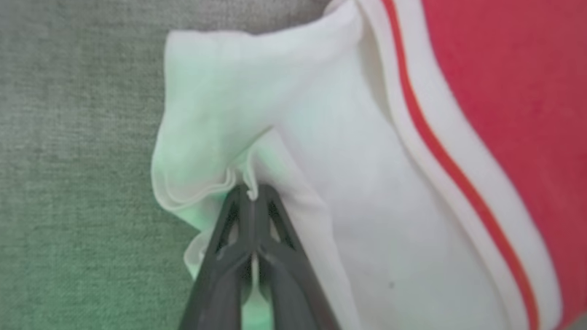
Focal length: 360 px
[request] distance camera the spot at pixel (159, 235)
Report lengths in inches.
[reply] 3.8
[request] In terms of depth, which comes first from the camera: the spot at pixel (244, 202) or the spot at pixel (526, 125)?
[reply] spot at pixel (244, 202)
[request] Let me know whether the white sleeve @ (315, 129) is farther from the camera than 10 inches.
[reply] No
